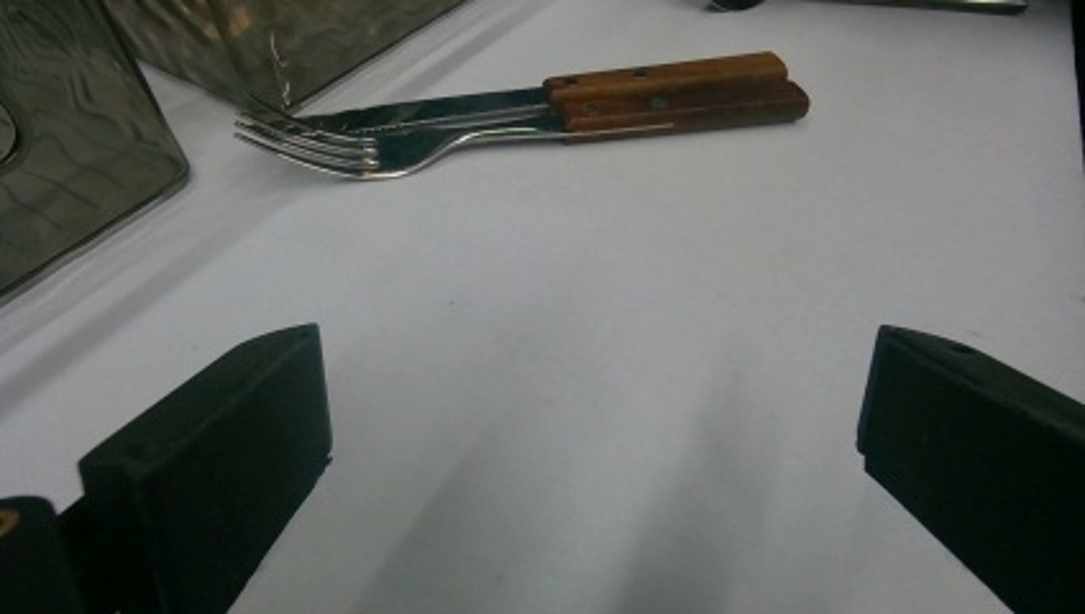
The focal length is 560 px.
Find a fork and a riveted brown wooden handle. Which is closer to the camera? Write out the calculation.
Fork: at (390, 154), depth ≈ 18.9 cm
Riveted brown wooden handle: at (735, 70), depth ≈ 21.6 cm
Compare the depths: 18.9 < 21.6
Closer: fork
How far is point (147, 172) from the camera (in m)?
0.166
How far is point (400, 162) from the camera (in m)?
0.188
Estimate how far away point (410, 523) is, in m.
0.121
